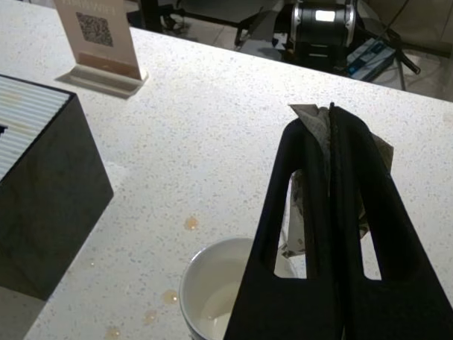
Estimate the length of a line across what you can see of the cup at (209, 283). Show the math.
Real size ≈ 7.9 cm
Endpoints: (192, 338), (224, 239)
Apparent size = sqrt((224 - 192)^2 + (338 - 239)^2) = 104 px
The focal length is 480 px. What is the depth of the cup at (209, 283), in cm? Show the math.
Distance = focal length * real size / apparent size = 480 * 7.9 / 104 = 36.5 cm
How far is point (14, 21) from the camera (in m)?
0.740
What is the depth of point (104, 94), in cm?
63.6
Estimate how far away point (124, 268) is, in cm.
47.6
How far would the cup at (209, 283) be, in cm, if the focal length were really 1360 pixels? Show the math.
Distance = focal length * real size / apparent size = 1360 * 7.9 / 104 = 103.3 cm
